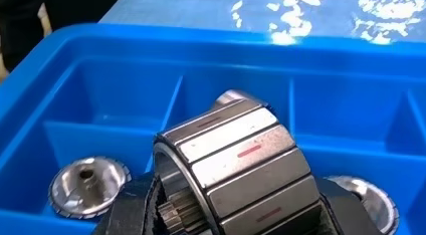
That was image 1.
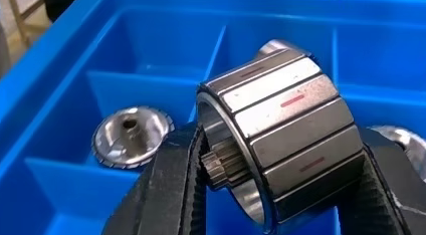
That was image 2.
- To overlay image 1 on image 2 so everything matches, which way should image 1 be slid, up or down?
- up
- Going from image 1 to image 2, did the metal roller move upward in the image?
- yes
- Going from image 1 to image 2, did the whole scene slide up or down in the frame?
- up
